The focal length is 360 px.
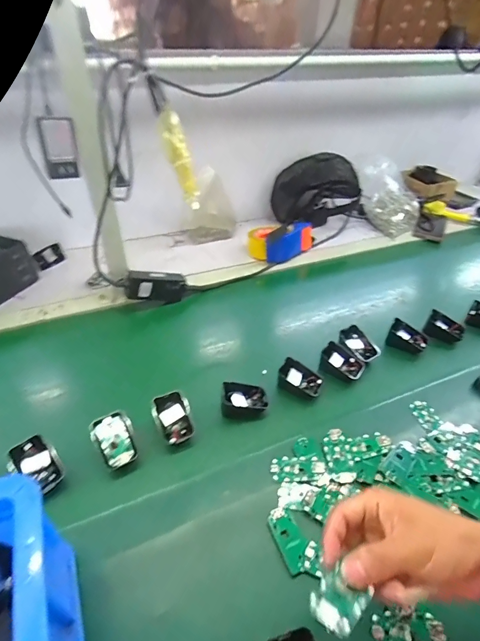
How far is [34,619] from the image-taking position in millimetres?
239

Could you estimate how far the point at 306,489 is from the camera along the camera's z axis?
1.427 ft

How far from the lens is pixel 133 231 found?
1032 mm

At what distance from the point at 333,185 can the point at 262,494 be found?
2.847 ft

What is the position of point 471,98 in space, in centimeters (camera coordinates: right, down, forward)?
(78.6, -75.4, 122.8)

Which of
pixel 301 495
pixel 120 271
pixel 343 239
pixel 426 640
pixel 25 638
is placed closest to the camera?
pixel 25 638

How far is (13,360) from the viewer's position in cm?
68.2

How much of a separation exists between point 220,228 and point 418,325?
86.9 centimetres

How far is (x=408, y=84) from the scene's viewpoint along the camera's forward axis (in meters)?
1.194

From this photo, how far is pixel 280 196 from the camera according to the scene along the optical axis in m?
1.044

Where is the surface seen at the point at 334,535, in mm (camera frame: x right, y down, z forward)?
(77, 175, 294)

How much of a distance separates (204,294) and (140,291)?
162 millimetres

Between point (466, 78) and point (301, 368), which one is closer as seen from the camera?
point (301, 368)

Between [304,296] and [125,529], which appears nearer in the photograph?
[125,529]

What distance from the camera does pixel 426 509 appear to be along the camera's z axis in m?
0.299

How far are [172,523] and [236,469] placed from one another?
0.097 metres

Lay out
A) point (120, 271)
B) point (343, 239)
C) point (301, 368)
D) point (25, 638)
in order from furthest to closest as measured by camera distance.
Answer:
point (343, 239)
point (120, 271)
point (301, 368)
point (25, 638)

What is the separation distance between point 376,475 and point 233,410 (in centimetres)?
20.1

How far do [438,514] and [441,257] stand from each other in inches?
37.52

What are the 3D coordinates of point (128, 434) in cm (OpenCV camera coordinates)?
(-14.6, 14.9, 47.4)

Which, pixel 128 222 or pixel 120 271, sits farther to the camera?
pixel 128 222

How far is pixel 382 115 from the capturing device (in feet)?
4.177

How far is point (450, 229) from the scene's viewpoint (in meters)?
1.055
